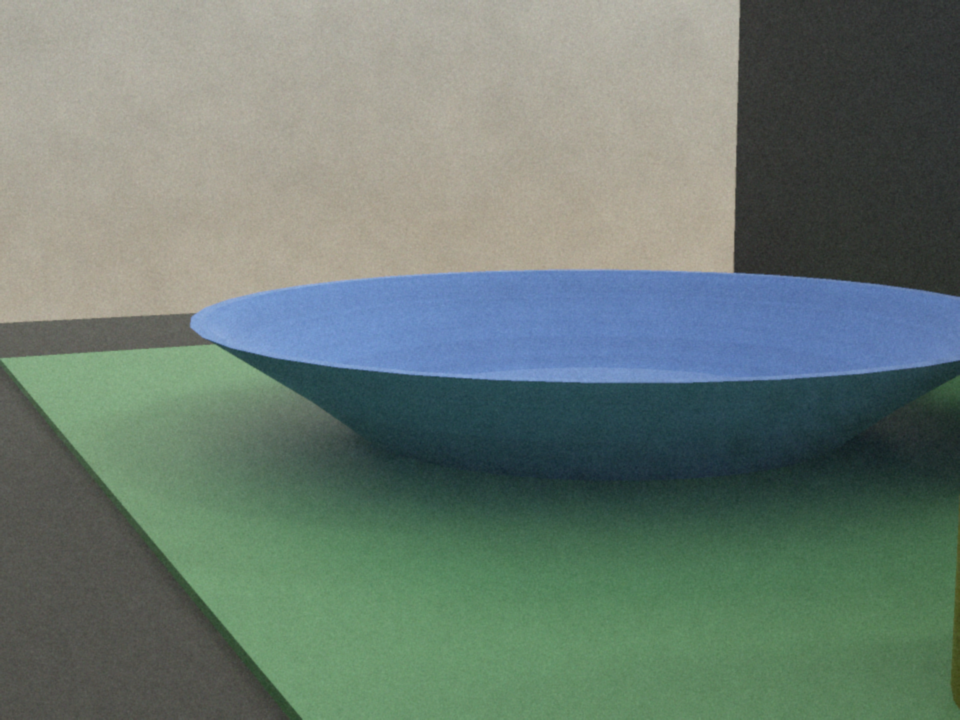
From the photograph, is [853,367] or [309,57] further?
[309,57]

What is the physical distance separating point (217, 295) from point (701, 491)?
0.50 meters

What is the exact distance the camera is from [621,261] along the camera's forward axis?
825 millimetres

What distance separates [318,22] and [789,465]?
0.51 m

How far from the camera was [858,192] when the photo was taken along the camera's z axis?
1.556 ft

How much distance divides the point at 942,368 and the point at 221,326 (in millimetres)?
147

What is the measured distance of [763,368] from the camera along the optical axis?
0.37 m

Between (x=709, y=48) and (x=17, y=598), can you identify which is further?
(x=709, y=48)

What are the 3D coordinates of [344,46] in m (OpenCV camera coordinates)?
(-0.066, -0.153, 0.752)

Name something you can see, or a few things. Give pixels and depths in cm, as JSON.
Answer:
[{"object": "plate", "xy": [598, 345], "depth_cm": 39.1}]

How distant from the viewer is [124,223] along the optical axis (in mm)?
726

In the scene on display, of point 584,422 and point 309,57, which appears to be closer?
point 584,422

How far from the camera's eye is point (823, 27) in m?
0.49

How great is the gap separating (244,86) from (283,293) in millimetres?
391

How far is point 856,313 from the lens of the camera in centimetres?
37.0

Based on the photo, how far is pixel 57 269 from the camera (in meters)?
0.72

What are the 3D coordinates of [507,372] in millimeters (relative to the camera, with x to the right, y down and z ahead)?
(7, 3, 376)

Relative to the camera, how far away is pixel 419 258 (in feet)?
2.57
